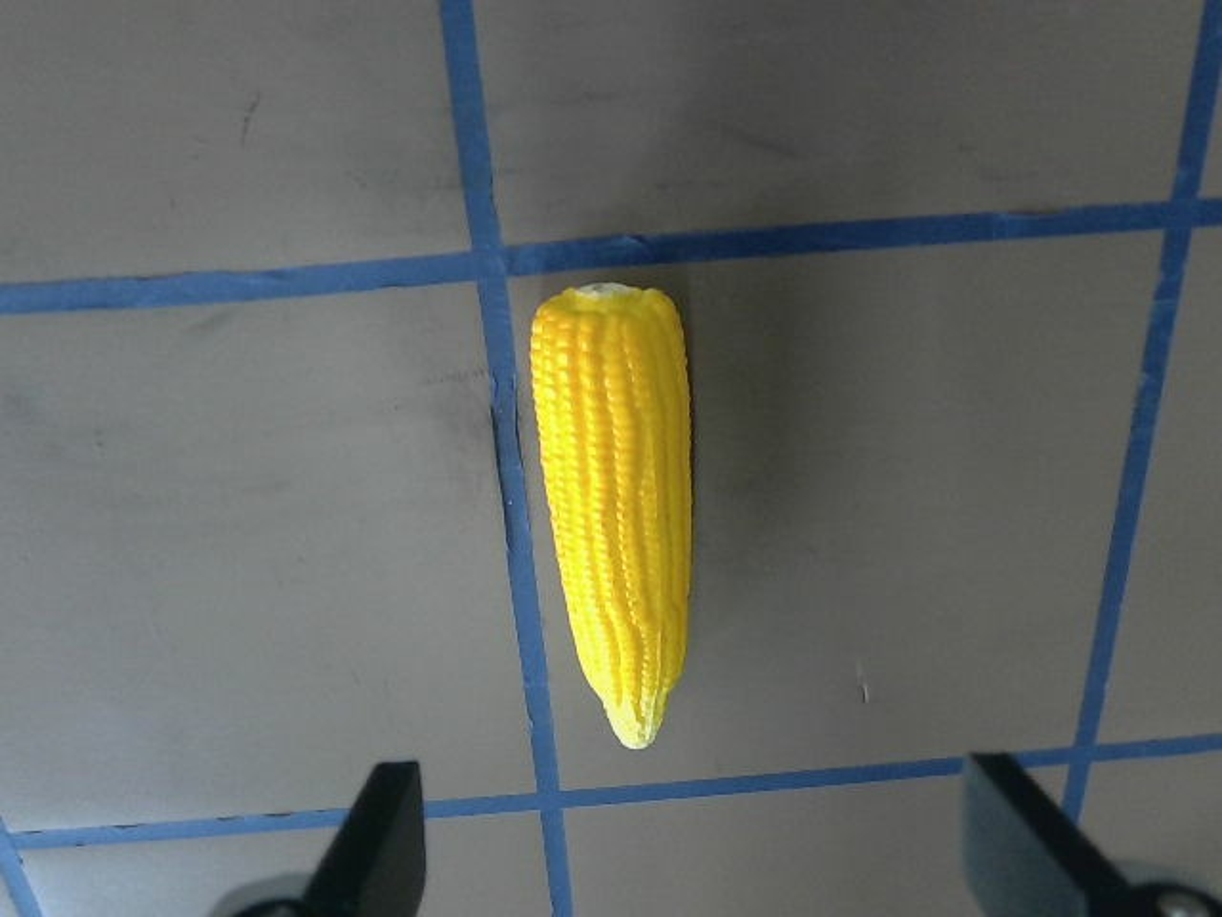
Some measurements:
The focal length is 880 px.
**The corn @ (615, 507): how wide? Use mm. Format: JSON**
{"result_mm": 48}

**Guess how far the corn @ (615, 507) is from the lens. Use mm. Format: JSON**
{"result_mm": 285}

